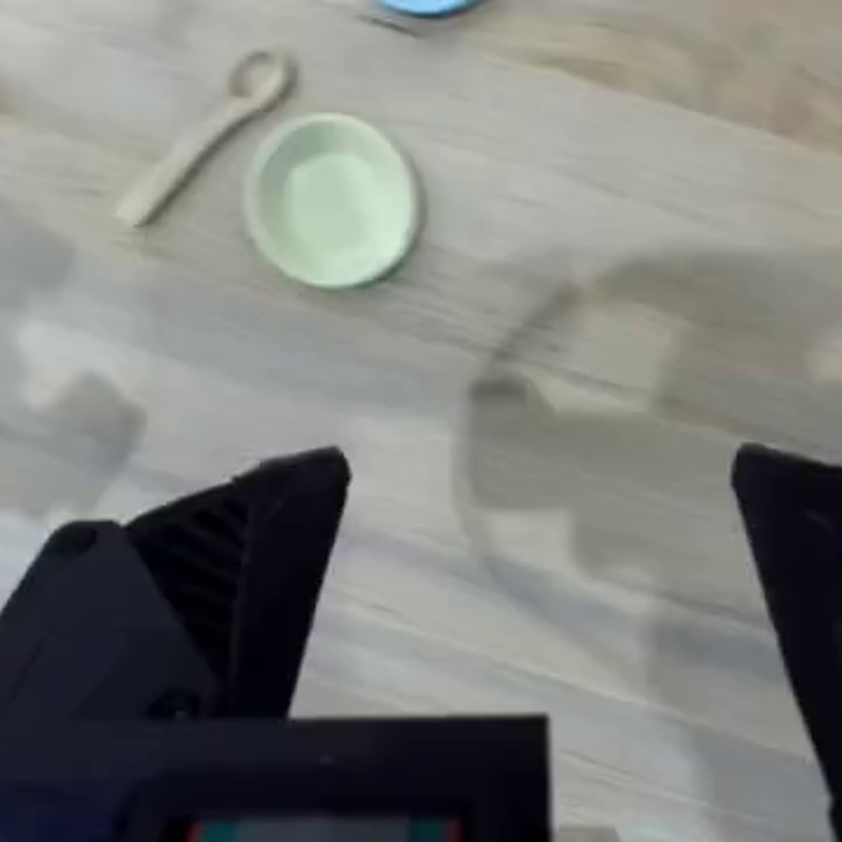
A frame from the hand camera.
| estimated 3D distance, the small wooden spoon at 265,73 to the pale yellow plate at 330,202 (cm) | 7 |
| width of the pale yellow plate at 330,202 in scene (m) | 0.08 |
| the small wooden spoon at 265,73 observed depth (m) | 0.40 |
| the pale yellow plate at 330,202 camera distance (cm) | 40 |
